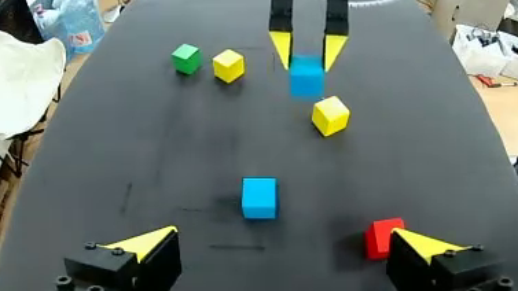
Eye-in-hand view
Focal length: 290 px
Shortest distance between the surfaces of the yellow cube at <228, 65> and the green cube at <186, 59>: 3 cm
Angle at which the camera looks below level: 55°
